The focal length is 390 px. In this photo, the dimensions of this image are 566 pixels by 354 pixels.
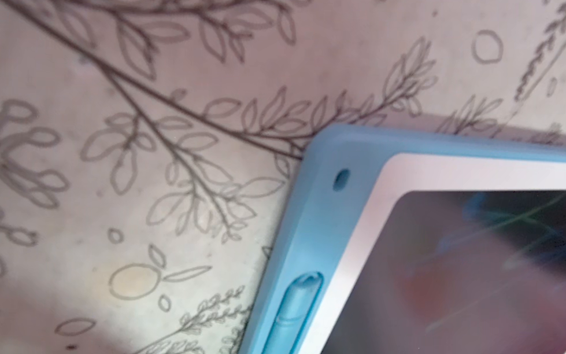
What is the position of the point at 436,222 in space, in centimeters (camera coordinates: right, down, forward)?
(3.9, 1.1, 9.7)

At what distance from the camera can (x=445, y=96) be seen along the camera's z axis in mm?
79

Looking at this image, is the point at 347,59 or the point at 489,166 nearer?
the point at 347,59

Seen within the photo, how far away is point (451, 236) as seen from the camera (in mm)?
104

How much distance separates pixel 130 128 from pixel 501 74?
0.075 meters

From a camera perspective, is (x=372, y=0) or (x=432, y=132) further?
(x=432, y=132)

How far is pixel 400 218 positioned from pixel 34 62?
0.245 ft

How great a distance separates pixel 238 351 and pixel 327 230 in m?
0.044

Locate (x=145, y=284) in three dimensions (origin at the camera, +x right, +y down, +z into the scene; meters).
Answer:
(-0.027, 0.020, 0.077)

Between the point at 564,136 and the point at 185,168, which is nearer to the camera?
the point at 185,168

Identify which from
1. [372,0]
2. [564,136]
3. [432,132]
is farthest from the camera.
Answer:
[564,136]

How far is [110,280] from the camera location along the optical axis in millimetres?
73

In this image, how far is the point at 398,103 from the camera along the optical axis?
0.249 ft

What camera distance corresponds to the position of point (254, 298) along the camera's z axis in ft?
0.309

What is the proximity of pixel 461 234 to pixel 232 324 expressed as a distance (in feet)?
0.215

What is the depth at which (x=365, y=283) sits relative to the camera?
10.1cm

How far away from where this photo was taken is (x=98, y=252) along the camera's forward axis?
0.069 m

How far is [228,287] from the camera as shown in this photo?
0.088m

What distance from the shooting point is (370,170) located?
77mm

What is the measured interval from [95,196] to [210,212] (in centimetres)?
1.9

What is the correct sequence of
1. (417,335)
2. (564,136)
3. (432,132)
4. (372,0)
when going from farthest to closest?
1. (417,335)
2. (564,136)
3. (432,132)
4. (372,0)

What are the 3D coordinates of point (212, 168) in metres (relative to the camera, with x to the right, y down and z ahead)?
(-0.012, -0.001, 0.068)

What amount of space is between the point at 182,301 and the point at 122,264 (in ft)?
0.057
